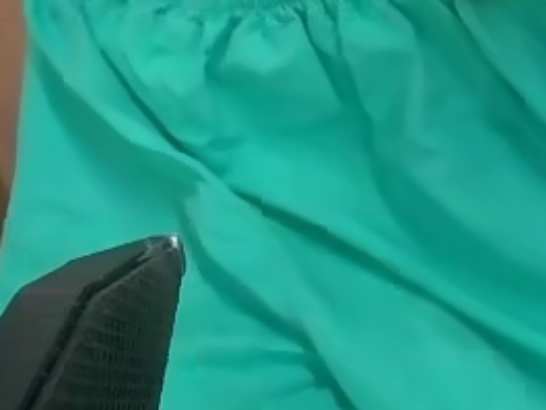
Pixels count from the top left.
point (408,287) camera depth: 14.5in
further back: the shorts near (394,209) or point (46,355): The shorts near (394,209)
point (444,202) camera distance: 14.1in
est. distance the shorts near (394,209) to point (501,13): 3.9in
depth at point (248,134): 15.2in
